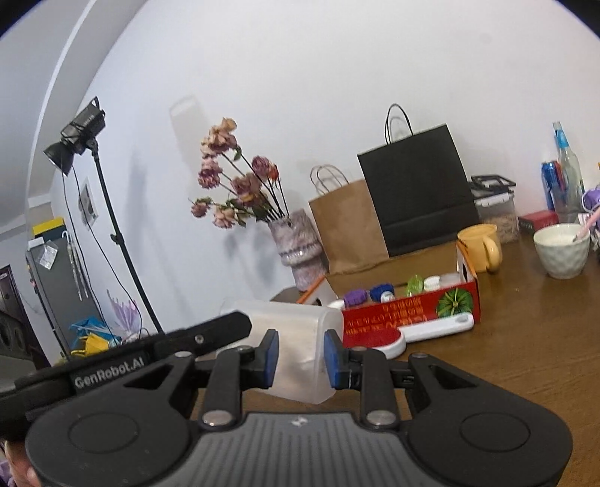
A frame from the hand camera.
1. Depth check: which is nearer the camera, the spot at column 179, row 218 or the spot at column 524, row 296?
the spot at column 524, row 296
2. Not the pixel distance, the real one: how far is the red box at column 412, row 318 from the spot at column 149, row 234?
approx. 1443 mm
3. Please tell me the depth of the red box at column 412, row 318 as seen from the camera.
approx. 393 mm
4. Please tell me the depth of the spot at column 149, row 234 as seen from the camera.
approx. 1383 mm
